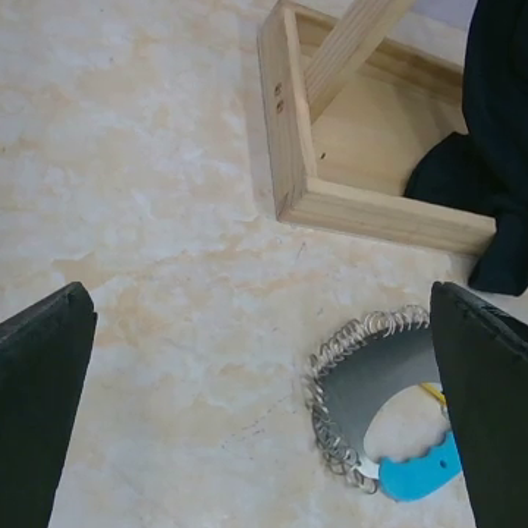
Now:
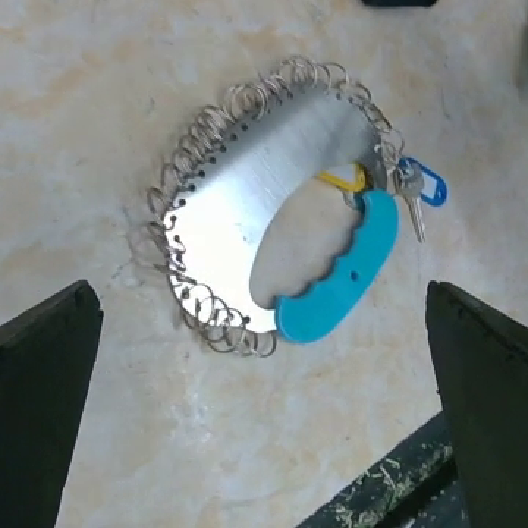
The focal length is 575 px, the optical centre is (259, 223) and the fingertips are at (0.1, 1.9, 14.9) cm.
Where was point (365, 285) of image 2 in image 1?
[450, 475]
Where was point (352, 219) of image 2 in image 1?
[446, 426]
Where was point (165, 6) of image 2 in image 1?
[338, 259]
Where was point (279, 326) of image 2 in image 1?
[380, 477]
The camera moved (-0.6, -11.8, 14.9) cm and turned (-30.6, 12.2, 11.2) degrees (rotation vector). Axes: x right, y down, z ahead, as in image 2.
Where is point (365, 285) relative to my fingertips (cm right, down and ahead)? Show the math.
Same point in image 1: (450, 475)
Lens distortion: small
Corrected for the turn = (450, 475) rotated by (30.6, -12.2, -11.2) degrees = (323, 125)
Shift in y = 125 - 285 = -160 px
Pixels from centre = 125 - 223 = -98 px
Depth = (focal length · move down - pixels from centre · move ahead) / shift = (575 · (-11.8) - (-98) · 14.9) / (-160) = (-6785 - (-1460.2)) / (-160) = -5324.8 / (-160) = 33.3 cm
Right of the camera = (x - centre x) · depth / focal length = (365 - 259) · 33.3 / 575 = 6.1 cm
Down from the camera = (y - centre y) · depth / focal length = (285 - 223) · 33.3 / 575 = 3.6 cm
Offset = (right, down, depth) - fingertips = (6.1, 3.6, 33.3) - (0.1, 1.9, 14.9) = (6.0, 1.7, 18.4) cm
Would closing now pinch that exact spot? no
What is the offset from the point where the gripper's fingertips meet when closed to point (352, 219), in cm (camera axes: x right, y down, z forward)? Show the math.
Same point in image 1: (446, 426)
Lens distortion: small
Corrected for the turn = (446, 426) rotated by (30.6, -12.2, -11.2) degrees = (316, 83)
Shift in y = 83 - 219 = -136 px
Pixels from centre = 83 - 223 = -140 px
Depth = (focal length · move down - pixels from centre · move ahead) / shift = (575 · (-11.8) - (-140) · 14.9) / (-136) = (-6785 - (-2086)) / (-136) = -4699 / (-136) = 34.6 cm
Right of the camera = (x - centre x) · depth / focal length = (352 - 259) · 34.6 / 575 = 5.6 cm
Down from the camera = (y - centre y) · depth / focal length = (219 - 223) · 34.6 / 575 = -0.2 cm
Offset = (right, down, depth) - fingertips = (5.6, -0.2, 34.6) - (0.1, 1.9, 14.9) = (5.5, -2.1, 19.7) cm
Would closing now pinch that exact spot? no
